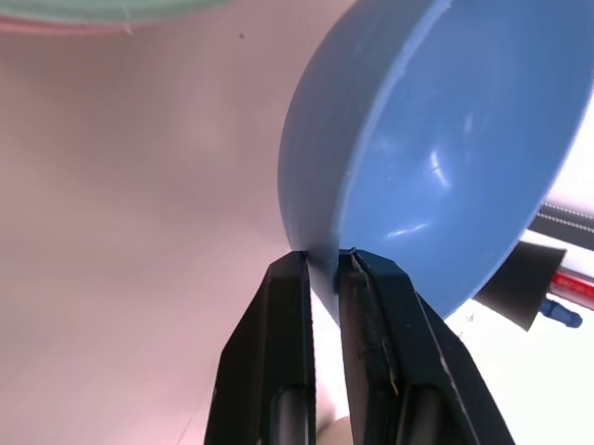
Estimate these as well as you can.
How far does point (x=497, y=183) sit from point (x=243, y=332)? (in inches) About 6.0 in apart.
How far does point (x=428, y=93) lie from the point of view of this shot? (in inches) Looks like 6.3 in.
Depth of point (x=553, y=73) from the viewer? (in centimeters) About 15.0 cm.
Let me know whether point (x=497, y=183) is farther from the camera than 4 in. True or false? true
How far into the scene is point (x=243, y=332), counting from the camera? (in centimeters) Estimated at 6.9 cm.
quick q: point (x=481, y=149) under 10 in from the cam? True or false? true
